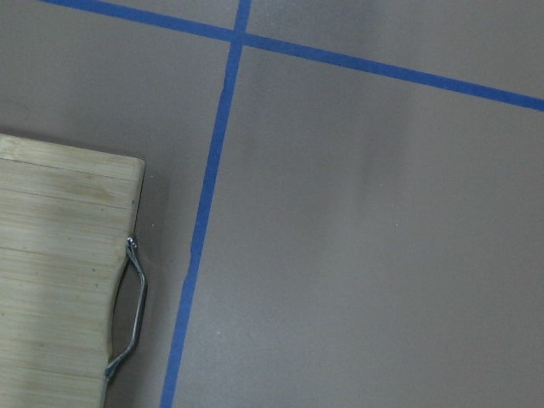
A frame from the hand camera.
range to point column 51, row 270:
30.5 cm
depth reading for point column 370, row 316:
34.1 cm
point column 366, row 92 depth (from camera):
33.9 cm
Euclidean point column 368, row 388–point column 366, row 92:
25.7 cm
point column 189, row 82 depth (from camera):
32.8 cm
